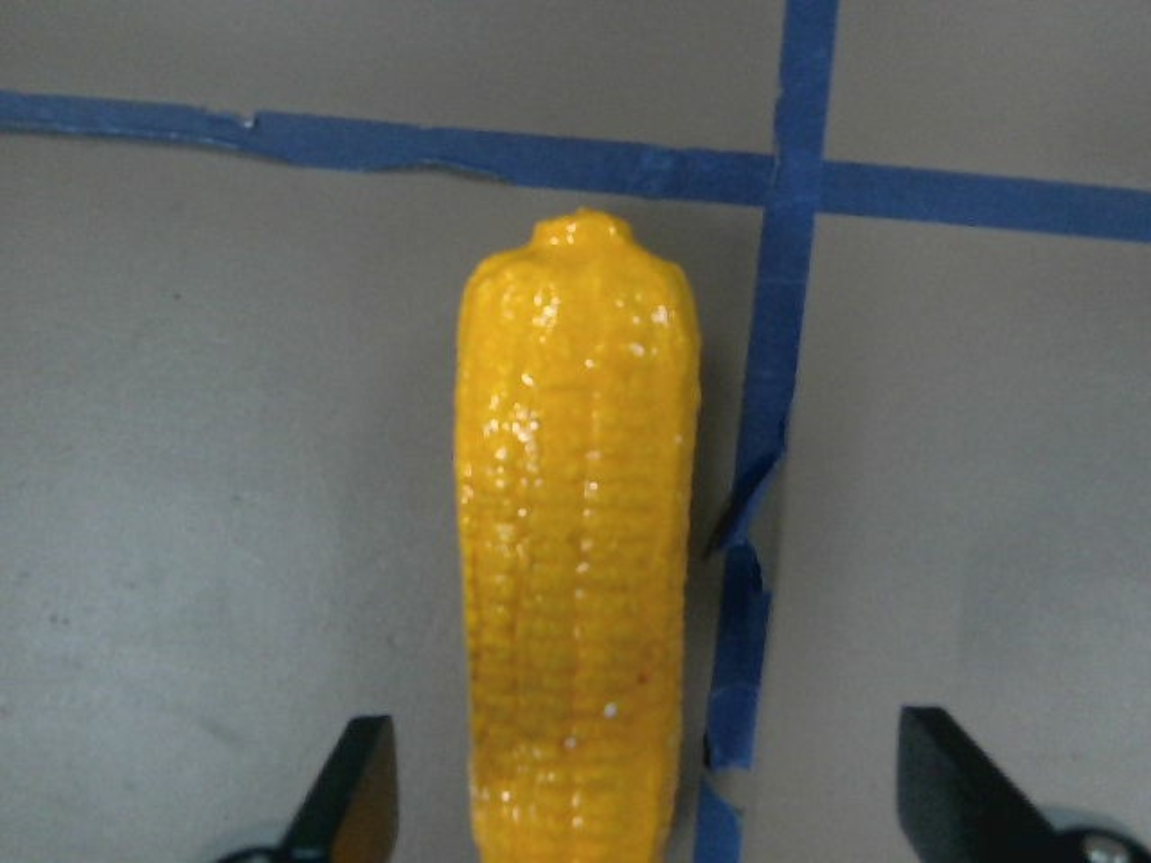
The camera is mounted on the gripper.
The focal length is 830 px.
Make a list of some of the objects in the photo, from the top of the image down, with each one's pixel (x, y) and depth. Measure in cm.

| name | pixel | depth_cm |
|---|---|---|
| blue tape | [806, 56] | 15.6 |
| blue tape | [527, 160] | 16.0 |
| blue tape | [851, 189] | 15.9 |
| yellow toy corn cob | [578, 398] | 12.5 |

